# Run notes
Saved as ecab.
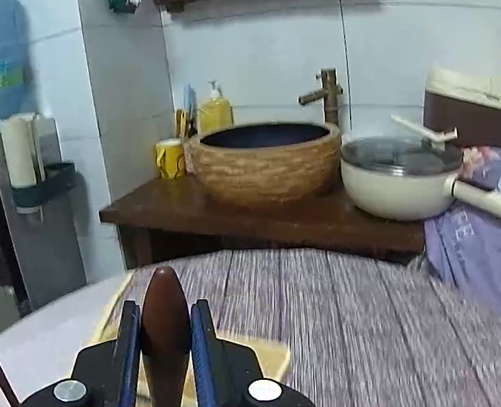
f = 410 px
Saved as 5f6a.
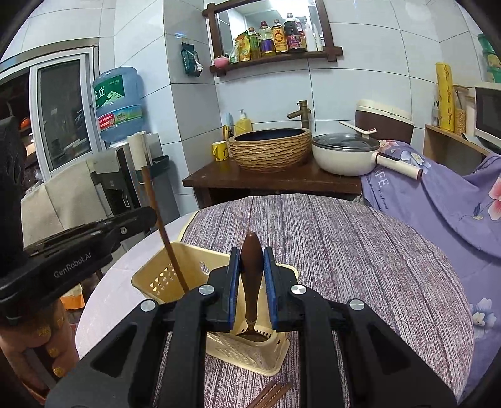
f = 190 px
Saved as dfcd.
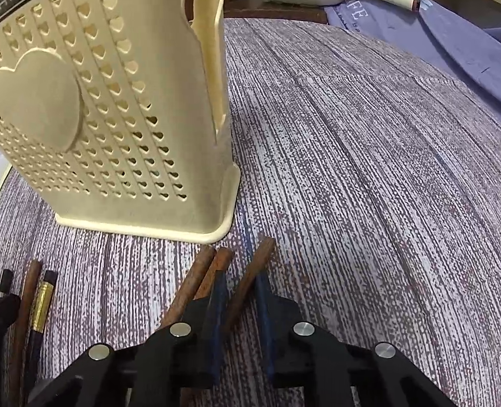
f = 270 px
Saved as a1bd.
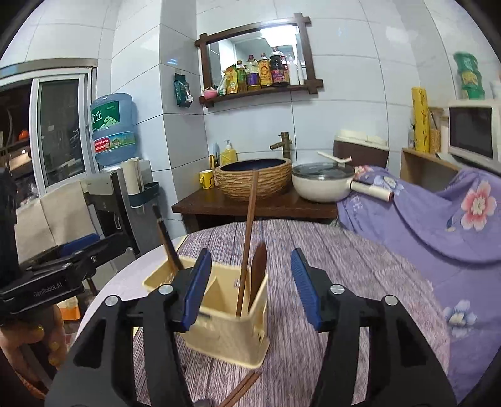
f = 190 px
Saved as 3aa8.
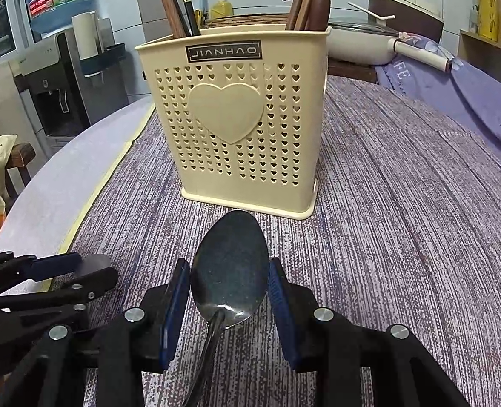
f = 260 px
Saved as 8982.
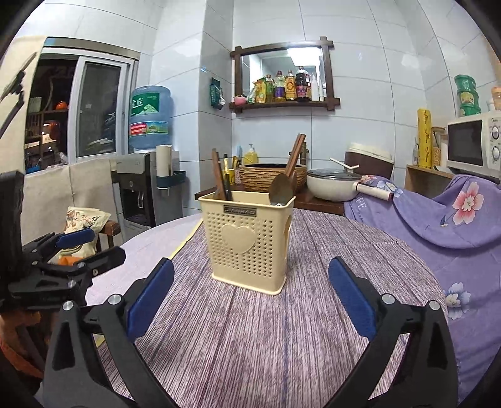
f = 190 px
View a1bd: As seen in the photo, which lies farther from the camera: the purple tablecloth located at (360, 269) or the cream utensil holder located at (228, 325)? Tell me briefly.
The purple tablecloth is farther.
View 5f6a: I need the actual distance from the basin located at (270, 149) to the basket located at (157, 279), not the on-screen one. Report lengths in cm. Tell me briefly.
approx 62.8 cm
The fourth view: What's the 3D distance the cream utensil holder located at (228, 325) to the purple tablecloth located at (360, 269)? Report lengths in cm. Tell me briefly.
Around 34.3 cm.
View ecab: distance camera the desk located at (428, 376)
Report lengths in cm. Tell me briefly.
I'd say 41.4 cm.
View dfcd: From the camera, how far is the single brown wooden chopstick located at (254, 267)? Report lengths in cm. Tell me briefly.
Maybe 12.9 cm.
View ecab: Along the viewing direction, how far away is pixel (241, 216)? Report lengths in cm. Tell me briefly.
Its depth is about 90.7 cm.
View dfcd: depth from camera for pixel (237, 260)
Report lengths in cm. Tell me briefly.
13.8 cm from the camera.
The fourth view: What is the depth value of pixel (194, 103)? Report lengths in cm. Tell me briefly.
108.6 cm, roughly.
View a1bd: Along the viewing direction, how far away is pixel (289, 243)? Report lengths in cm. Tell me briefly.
Maybe 51.6 cm.
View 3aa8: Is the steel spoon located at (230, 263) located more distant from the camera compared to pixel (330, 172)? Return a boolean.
false
